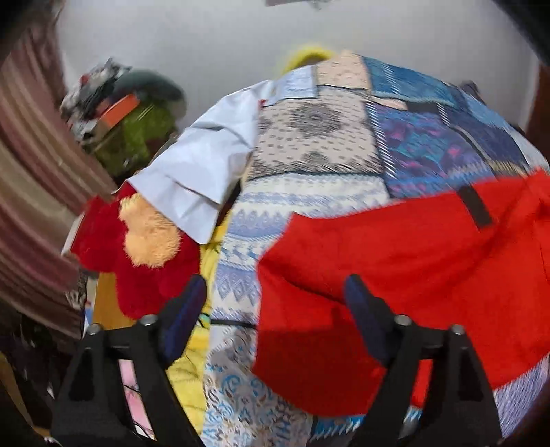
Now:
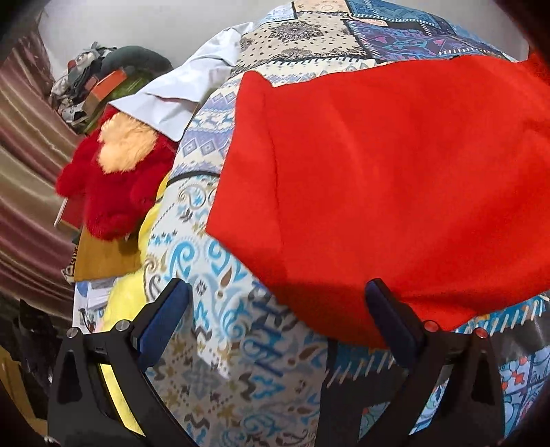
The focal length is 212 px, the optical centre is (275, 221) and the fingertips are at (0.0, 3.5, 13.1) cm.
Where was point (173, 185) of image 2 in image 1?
[216, 327]
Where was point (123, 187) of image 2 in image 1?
[152, 281]
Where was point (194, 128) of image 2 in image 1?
[223, 261]
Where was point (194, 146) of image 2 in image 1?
[227, 288]
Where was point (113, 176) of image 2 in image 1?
[142, 270]
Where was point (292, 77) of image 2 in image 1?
[310, 200]
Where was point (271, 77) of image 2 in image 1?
[290, 196]
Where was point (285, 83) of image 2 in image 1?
[303, 211]
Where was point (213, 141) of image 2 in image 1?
[242, 282]
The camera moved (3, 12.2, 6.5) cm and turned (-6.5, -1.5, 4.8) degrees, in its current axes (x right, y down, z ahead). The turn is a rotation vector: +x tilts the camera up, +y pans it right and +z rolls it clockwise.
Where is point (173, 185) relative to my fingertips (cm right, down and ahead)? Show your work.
In image 1: (216, 327)
Lens distortion: too large to triangulate
Depth ≈ 14.6 cm
Right of the camera ≈ -7.8 cm
Down from the camera ≈ -2.7 cm
From the fingertips = (right, down, depth) − fingertips = (-7.8, -2.7, 14.6) − (0.0, 3.5, 13.1) = (-7.8, -6.2, 1.5) cm
Between the fingers? no
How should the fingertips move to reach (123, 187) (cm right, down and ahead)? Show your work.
In image 1: (152, 281)
Lens distortion: too large to triangulate
Depth ≈ 22.8 cm
Right of the camera ≈ -20.5 cm
Down from the camera ≈ -4.5 cm
From the fingertips = (right, down, depth) − fingertips = (-20.5, -4.5, 22.8) − (0.0, 3.5, 13.1) = (-20.5, -8.0, 9.7) cm
Between the fingers? no
